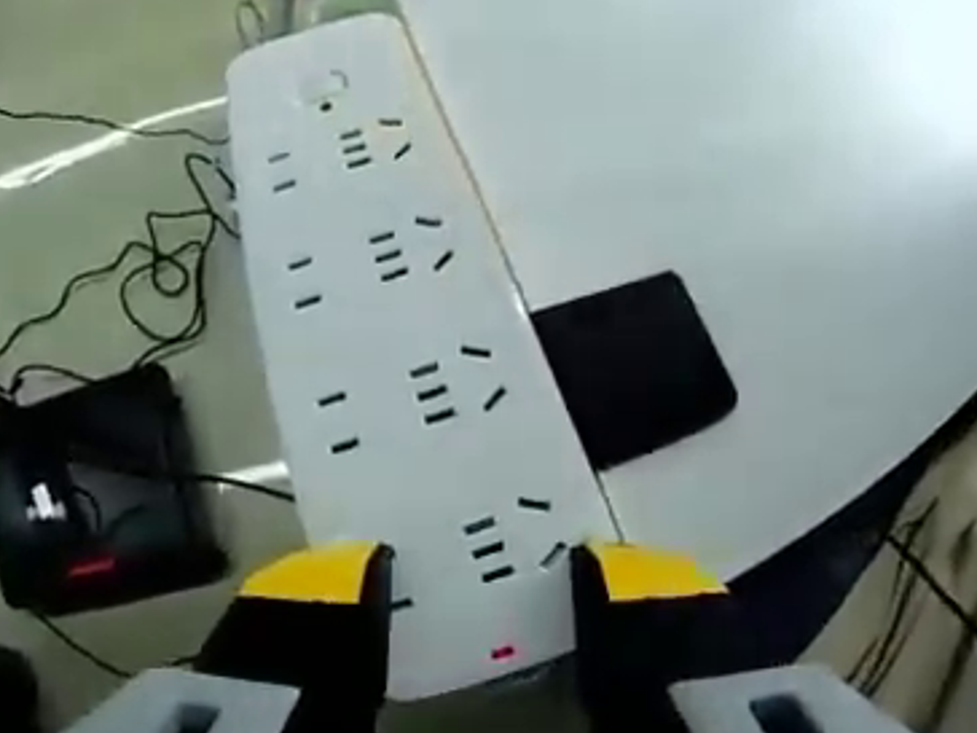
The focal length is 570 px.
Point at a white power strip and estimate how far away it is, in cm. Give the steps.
Pixel: (398, 336)
Opposite edges: (275, 405), (524, 305)
Span in pixels = sqrt((524 - 275)^2 + (405 - 305)^2) = 268 px
Actual span: about 7.3 cm
Distance from the camera = focal length * actual span / span in pixels = 570 * 7.3 / 268 = 15.5 cm
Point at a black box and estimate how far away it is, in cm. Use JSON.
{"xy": [89, 484], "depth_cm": 72.1}
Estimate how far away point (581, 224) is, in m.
0.19
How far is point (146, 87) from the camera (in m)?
1.21
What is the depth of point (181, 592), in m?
0.73
